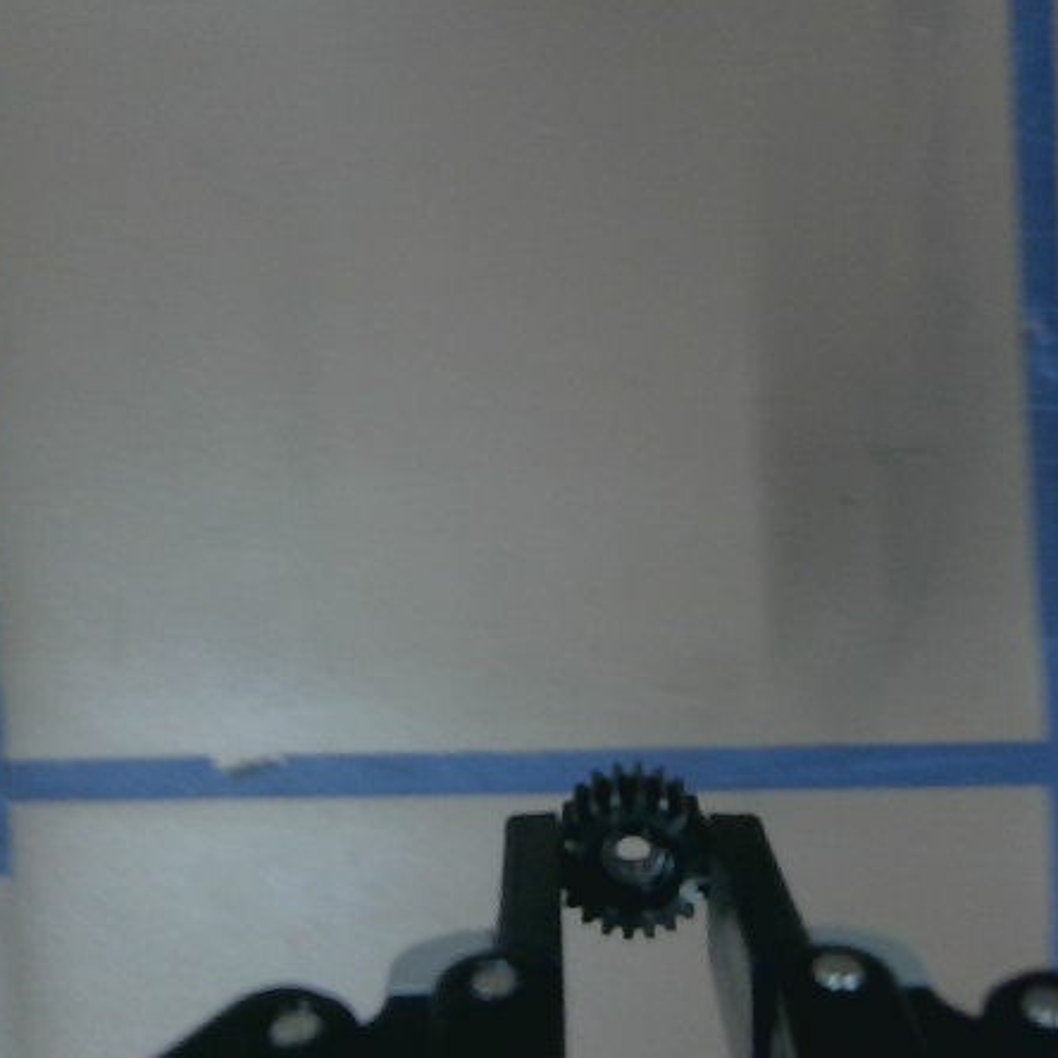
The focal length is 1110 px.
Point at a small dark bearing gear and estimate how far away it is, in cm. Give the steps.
Location: (632, 830)
Edges: (635, 768), (635, 932)
Apparent span = 932 − 768 = 164 px
Actual span ≈ 2.2 cm
Distance from the camera = focal length × actual span / apparent span = 1110 × 2.2 / 164 = 14.9 cm
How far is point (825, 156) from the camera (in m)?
0.24
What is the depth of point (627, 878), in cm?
15.3
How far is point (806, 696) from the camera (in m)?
0.25
